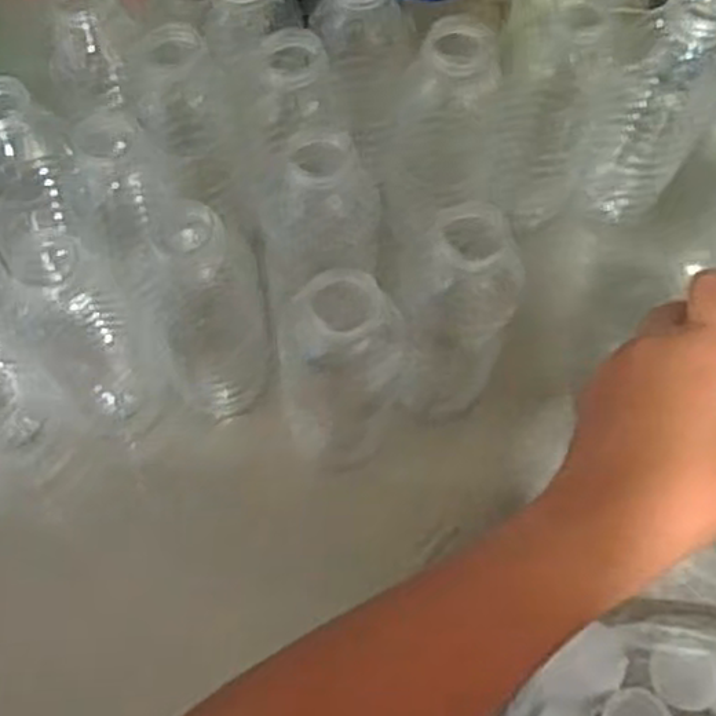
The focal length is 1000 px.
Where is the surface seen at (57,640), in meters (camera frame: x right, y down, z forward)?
(-0.159, 0.146, 0.540)

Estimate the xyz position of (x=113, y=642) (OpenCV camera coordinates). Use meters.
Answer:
(-0.131, 0.148, 0.546)

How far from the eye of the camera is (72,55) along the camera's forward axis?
48.5cm

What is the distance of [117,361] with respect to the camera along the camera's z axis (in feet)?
1.82

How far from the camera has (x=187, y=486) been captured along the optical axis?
0.56 metres

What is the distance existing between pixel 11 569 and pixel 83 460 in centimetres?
6.7

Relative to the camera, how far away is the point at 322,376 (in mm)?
446

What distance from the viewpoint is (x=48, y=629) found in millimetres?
541

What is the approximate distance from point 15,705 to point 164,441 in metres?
0.15

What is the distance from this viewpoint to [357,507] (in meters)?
0.56

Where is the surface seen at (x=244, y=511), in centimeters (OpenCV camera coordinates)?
(-6.4, 8.2, 56.4)

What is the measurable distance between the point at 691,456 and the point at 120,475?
0.31 m

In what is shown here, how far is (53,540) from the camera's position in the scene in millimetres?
550

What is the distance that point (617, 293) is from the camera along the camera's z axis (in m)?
0.67

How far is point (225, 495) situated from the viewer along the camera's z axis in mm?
564
